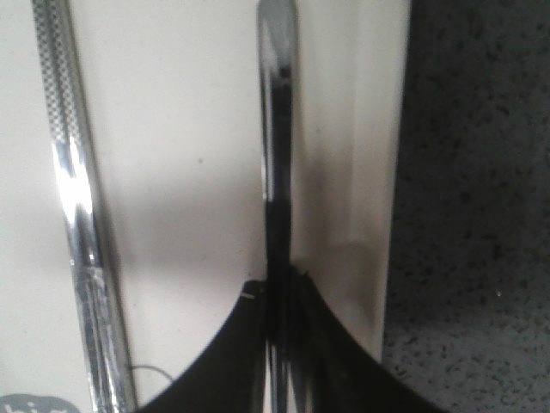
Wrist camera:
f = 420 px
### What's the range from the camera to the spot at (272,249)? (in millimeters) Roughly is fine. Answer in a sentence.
The depth of the spot at (272,249) is 120 millimeters.

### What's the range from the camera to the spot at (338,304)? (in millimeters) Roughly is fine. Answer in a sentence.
The depth of the spot at (338,304) is 128 millimeters.

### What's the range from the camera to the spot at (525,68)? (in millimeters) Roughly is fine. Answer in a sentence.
The depth of the spot at (525,68) is 107 millimeters.

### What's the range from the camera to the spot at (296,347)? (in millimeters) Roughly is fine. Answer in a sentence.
The depth of the spot at (296,347) is 80 millimeters.

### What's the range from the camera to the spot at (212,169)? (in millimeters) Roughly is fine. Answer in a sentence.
The depth of the spot at (212,169) is 116 millimeters.

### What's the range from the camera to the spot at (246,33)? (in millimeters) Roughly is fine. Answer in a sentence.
The depth of the spot at (246,33) is 104 millimeters.

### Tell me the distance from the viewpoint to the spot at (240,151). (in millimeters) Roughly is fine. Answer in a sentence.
The picture puts the spot at (240,151) at a depth of 114 millimeters.

